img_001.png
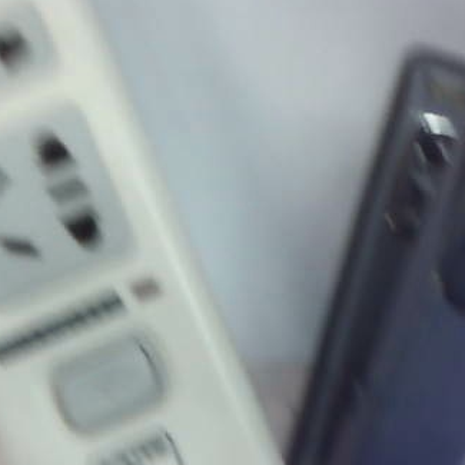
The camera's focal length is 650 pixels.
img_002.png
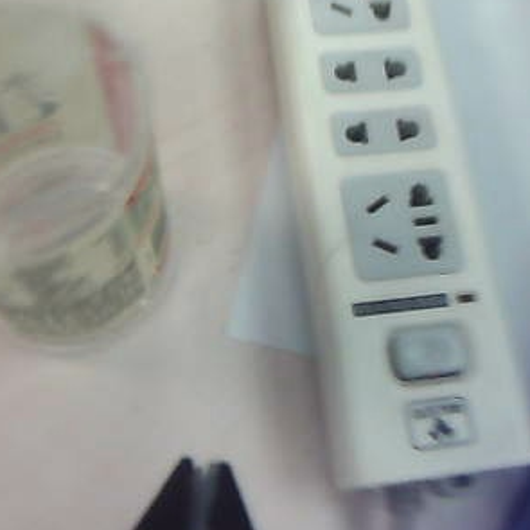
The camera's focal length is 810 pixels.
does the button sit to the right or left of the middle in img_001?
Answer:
left
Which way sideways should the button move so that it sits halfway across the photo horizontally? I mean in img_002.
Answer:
left
